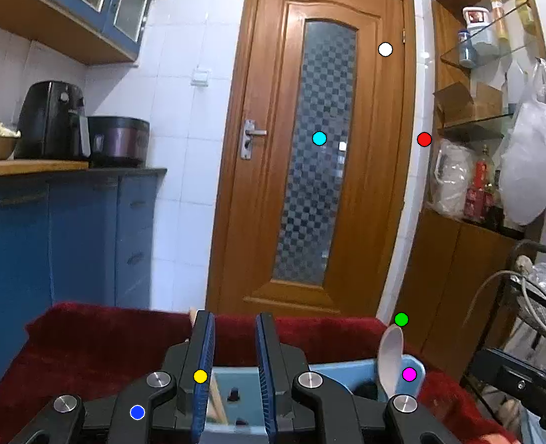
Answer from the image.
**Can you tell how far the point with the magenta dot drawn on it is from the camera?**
About 0.2 m

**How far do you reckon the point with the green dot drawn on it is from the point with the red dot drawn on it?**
About 0.8 m

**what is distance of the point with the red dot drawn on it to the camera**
About 1.3 m

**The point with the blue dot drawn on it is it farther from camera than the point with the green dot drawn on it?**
No

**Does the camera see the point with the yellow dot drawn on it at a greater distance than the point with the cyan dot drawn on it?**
No

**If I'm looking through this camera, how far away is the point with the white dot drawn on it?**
About 1.3 m

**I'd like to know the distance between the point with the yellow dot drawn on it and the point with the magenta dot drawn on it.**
About 0.2 m

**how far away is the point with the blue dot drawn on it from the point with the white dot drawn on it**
About 1.6 m

